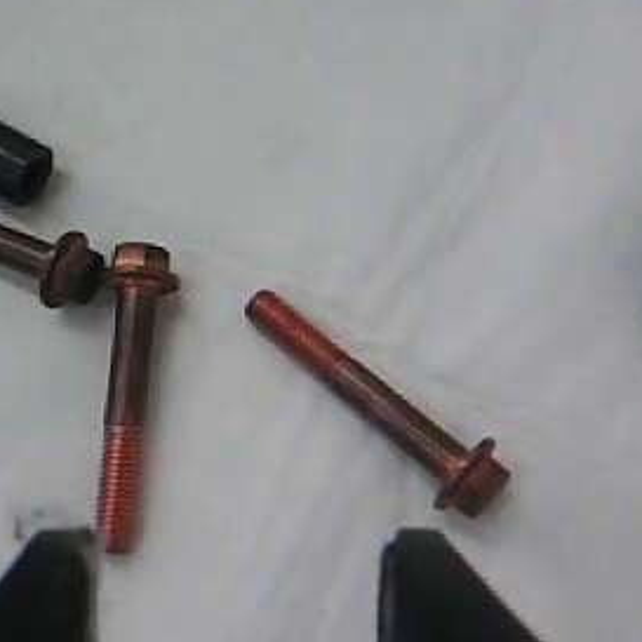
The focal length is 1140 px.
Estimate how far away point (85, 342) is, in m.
0.29
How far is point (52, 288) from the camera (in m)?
0.28
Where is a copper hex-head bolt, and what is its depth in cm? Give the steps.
Location: (142, 278)
Opposite edges: (131, 552), (143, 244)
Apparent size = √((143 - 131)² + (552 - 244)²) = 308 px
Physical size ≈ 7.4 cm
Depth = focal length · physical size / apparent size = 1140 · 7.4 / 308 = 27.4 cm
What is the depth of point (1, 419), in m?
0.28
